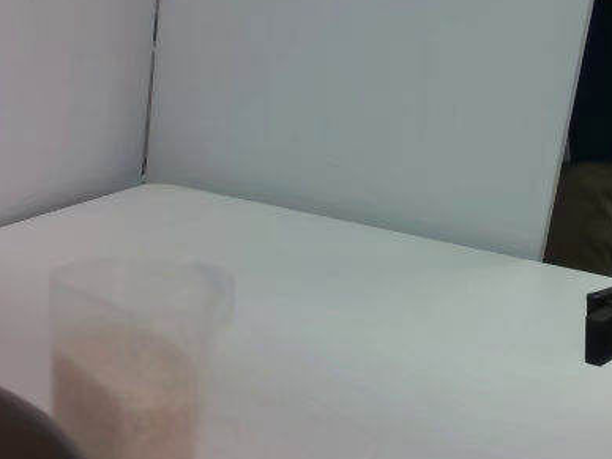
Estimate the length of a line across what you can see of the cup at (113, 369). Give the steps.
Real size: about 6.0 cm
Opposite edges: (51, 369), (208, 369)
Size in pixels = 208 - 51 = 157 px
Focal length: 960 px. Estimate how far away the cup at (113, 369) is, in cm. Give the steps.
Depth = focal length * real size / size in pixels = 960 * 6.0 / 157 = 36.7 cm
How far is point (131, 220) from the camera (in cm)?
75.7
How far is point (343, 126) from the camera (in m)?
0.849
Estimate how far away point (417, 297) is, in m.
0.673
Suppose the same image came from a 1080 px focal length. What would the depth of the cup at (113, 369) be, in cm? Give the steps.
Depth = focal length * real size / size in pixels = 1080 * 6.0 / 157 = 41.3 cm
